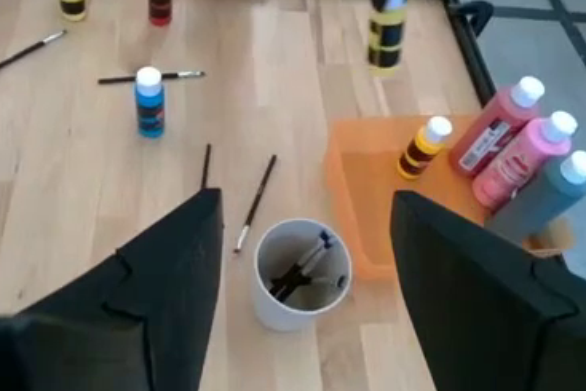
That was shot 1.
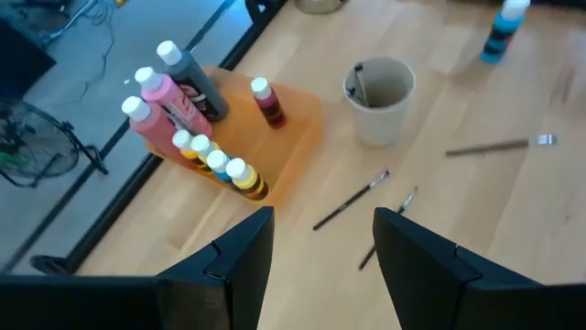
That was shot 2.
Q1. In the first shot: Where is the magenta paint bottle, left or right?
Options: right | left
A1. right

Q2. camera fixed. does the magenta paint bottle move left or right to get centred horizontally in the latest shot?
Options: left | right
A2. right

